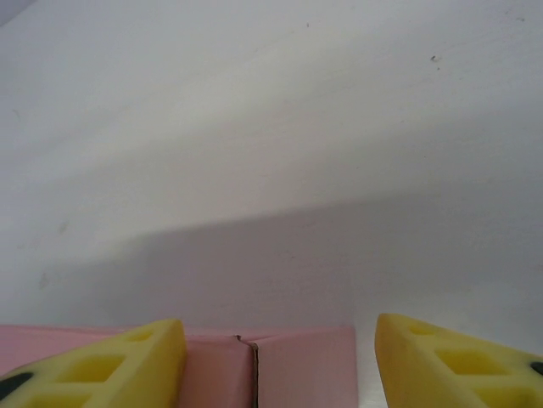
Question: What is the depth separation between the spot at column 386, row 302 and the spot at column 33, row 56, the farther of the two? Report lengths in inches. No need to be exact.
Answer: Around 11 inches.

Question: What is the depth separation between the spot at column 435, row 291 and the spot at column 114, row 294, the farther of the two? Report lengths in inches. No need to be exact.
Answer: Around 4 inches.

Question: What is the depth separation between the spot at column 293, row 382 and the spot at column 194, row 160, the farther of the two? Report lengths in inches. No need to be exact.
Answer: Around 6 inches.

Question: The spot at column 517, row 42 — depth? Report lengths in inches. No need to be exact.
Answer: Around 7 inches.

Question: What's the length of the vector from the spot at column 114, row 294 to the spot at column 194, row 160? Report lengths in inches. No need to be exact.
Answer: Around 5 inches.

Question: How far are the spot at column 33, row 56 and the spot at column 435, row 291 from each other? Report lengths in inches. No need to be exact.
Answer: Around 22 inches.

